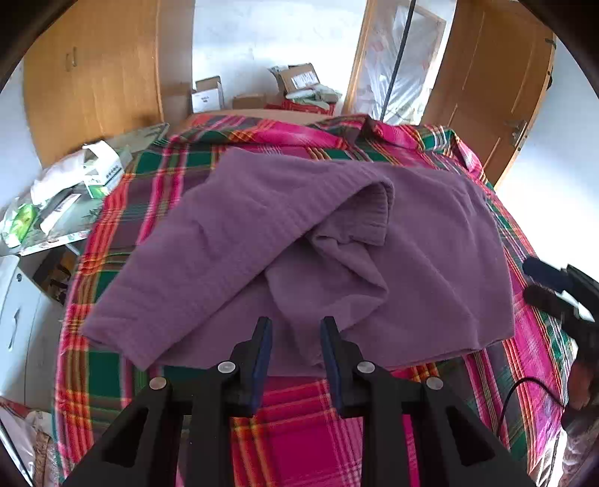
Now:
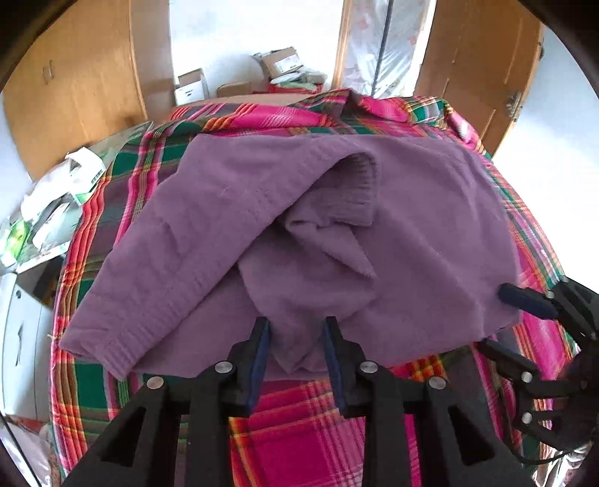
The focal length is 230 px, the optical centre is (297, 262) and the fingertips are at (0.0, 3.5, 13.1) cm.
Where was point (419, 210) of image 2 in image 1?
[424, 233]
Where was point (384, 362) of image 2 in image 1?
[384, 364]
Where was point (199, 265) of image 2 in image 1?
[230, 268]
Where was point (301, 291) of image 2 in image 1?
[320, 297]
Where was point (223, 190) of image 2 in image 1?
[256, 203]
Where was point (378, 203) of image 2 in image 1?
[389, 225]
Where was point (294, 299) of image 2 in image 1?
[314, 304]
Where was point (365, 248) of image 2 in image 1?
[377, 264]
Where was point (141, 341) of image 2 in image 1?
[168, 332]
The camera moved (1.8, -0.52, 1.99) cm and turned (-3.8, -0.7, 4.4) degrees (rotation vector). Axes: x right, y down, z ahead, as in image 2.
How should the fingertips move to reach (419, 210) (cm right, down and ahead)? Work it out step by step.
Same point in image 1: (424, 233)
Lens distortion: too large to triangulate
Depth by eye ~ 15.2 cm
Right of the camera ~ 9.2 cm
Down from the camera ~ -4.0 cm
From the fingertips = (right, down, depth) - fingertips = (9.2, -4.0, 15.2) - (0.0, 3.5, 13.1) = (9.2, -7.5, 2.1) cm
Between the fingers? no
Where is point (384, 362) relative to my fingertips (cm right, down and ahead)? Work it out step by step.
Same point in image 1: (384, 364)
Lens distortion: large, but it mostly cancels out here
Without the rotation = (384, 364) rotated by (3.8, 0.7, -4.4) degrees = (392, 340)
Parallax in y = 340 - 362 = -22 px
Pixels from centre = 340 - 262 = 78 px
Depth = (focal length * move down - pixels from centre * move ahead) / parallax = (230 * (-0.52) - 78 * 1.99) / (-22) = (-119.6 - 155.22) / (-22) = -274.82 / (-22) = 12.5 cm
Right of the camera ~ 5.4 cm
Down from the camera ~ 6.2 cm
From the fingertips = (right, down, depth) - fingertips = (5.4, 6.2, 12.5) - (0.0, 3.5, 13.1) = (5.4, 2.7, -0.6) cm
Between the fingers? no
